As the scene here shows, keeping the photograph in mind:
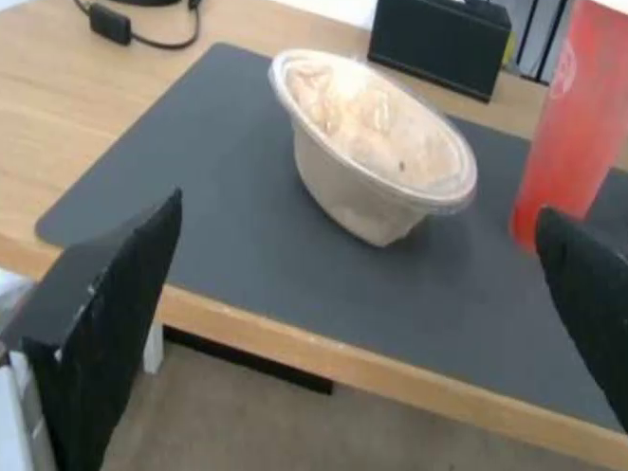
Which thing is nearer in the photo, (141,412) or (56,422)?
(56,422)

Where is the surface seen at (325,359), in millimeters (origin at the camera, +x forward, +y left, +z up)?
(296, -8, -59)

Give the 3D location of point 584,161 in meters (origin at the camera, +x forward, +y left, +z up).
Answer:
(0.365, -0.219, 0.045)

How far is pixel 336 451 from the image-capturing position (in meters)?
1.15

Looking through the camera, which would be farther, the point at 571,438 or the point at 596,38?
the point at 596,38

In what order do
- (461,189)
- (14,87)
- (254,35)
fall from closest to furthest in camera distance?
(461,189), (14,87), (254,35)

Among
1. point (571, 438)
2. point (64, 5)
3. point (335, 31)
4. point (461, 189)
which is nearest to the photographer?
point (571, 438)

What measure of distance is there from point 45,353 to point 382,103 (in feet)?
1.30

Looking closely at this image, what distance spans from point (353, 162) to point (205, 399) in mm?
974

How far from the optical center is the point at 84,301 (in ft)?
0.28

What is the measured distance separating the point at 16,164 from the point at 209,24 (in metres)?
0.39

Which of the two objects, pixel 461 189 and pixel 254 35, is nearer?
pixel 461 189

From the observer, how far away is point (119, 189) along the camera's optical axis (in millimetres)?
357

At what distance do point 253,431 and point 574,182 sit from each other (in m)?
0.93

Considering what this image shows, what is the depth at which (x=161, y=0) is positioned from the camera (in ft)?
2.25

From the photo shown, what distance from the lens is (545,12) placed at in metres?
2.70

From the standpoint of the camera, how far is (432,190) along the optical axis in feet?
1.05

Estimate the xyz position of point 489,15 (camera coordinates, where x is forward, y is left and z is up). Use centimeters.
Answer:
(66.5, -25.9, 24.3)

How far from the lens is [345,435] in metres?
1.19

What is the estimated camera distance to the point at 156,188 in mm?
367

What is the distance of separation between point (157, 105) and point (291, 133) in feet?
0.45

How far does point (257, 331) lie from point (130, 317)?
19.8cm

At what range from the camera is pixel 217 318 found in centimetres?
29.7
